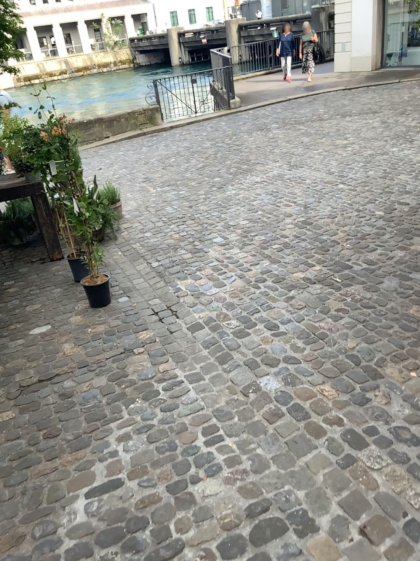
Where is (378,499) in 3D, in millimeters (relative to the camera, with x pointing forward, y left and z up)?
(1693, -609, -790)

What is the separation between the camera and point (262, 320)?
2.92 metres

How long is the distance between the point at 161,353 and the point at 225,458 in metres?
0.93

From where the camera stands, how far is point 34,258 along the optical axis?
4.58m

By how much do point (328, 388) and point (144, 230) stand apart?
2988 millimetres

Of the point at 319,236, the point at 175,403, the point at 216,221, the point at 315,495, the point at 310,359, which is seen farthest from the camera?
the point at 216,221

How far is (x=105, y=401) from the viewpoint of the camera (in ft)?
7.84

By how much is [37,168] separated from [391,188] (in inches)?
136

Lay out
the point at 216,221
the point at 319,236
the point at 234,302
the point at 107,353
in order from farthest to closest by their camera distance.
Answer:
the point at 216,221 → the point at 319,236 → the point at 234,302 → the point at 107,353

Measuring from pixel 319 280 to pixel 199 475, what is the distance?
1791mm

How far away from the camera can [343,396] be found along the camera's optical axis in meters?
2.19

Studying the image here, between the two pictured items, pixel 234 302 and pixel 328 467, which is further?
pixel 234 302

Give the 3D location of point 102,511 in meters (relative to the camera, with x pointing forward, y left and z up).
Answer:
(1.79, 0.41, -0.88)

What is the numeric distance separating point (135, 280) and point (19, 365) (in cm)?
121

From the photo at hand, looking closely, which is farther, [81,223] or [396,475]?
[81,223]

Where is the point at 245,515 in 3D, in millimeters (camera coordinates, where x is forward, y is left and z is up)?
(1709, -128, -853)

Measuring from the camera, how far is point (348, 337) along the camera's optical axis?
2.63 meters

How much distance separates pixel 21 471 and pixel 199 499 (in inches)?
31.7

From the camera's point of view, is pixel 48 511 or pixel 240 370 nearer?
pixel 48 511

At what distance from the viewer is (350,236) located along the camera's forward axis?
3889mm

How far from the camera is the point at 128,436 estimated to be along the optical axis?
84.2 inches

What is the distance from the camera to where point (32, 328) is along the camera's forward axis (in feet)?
10.5

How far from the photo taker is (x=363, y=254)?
356 centimetres
